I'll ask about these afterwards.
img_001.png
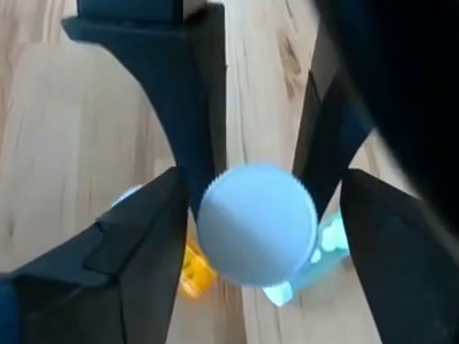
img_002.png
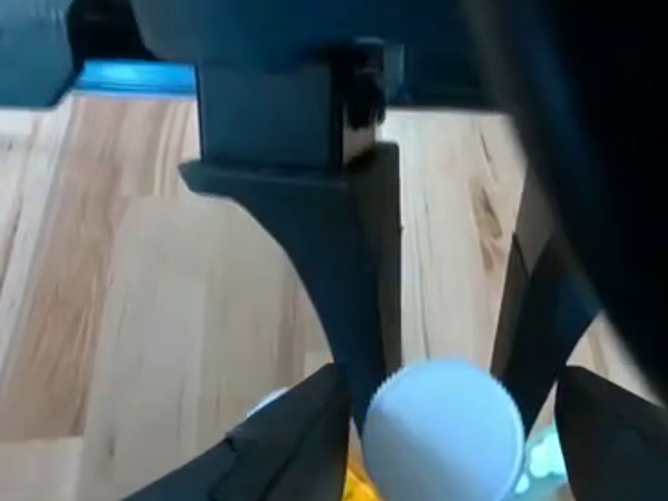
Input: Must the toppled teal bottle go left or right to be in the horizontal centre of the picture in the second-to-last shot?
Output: left
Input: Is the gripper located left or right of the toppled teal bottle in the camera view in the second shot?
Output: left
